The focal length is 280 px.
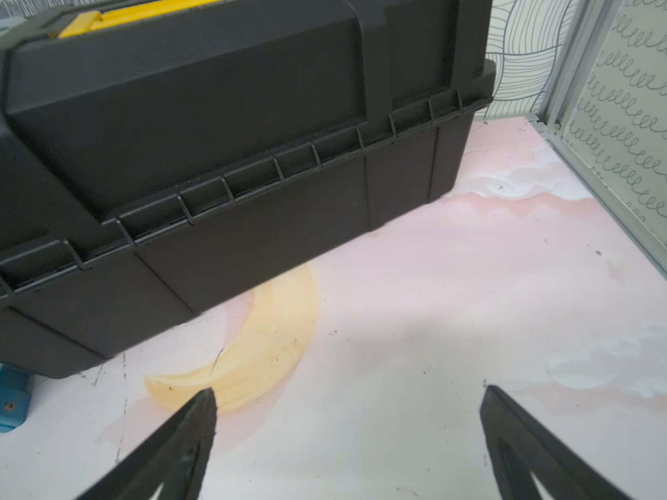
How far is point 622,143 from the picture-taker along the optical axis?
309 millimetres

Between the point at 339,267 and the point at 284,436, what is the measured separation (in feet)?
0.43

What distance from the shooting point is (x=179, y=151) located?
0.537ft

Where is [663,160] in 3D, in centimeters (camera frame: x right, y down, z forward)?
(33.4, -8.4, 26.6)

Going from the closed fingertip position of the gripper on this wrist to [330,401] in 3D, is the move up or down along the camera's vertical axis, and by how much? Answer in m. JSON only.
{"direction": "down", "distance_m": 0.046}

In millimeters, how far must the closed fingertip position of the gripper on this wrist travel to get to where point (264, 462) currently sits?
117

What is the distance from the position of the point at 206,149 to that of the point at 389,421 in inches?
7.60

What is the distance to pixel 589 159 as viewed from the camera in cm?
36.0

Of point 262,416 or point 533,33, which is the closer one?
point 262,416

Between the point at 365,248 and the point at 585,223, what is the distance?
8.05 inches

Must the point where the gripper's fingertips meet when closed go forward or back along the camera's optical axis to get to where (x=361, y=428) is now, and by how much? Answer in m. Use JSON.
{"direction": "forward", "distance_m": 0.082}

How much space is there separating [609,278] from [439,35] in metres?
0.22

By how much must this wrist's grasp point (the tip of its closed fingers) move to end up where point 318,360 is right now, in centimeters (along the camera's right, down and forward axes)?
(-1.5, 2.7, 11.3)

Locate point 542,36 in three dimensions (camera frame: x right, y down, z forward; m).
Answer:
(0.271, -0.257, 0.343)

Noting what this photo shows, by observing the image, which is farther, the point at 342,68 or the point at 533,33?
the point at 533,33

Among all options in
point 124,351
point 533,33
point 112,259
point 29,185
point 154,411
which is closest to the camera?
point 29,185

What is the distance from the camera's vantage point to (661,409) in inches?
6.23

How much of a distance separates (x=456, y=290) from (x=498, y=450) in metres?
0.15

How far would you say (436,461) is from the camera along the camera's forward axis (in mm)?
162

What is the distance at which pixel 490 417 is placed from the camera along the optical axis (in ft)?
0.29

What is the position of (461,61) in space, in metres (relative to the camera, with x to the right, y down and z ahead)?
(0.094, -0.128, 0.197)

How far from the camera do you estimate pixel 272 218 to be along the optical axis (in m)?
0.22

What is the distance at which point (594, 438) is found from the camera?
0.16 m

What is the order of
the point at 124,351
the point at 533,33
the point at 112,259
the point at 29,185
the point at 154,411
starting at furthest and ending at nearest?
the point at 533,33
the point at 124,351
the point at 154,411
the point at 112,259
the point at 29,185

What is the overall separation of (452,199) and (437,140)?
0.08 metres

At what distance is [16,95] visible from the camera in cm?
12.9

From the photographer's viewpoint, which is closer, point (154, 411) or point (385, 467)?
point (385, 467)
